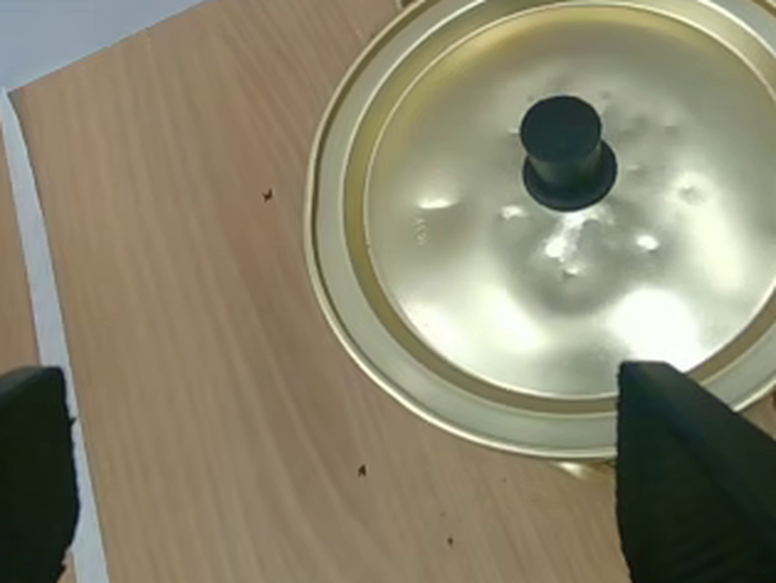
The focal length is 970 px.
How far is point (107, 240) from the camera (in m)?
0.410
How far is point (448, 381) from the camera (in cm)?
27.6
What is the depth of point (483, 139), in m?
0.305
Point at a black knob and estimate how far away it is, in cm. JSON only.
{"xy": [572, 166], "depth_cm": 26.7}
